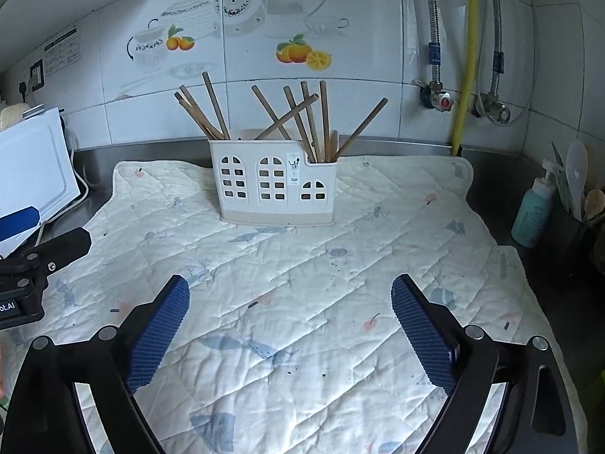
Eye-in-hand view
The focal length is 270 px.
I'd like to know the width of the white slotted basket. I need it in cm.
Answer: 18.7 cm.
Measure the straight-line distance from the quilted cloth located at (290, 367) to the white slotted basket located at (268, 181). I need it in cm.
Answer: 26.2 cm.
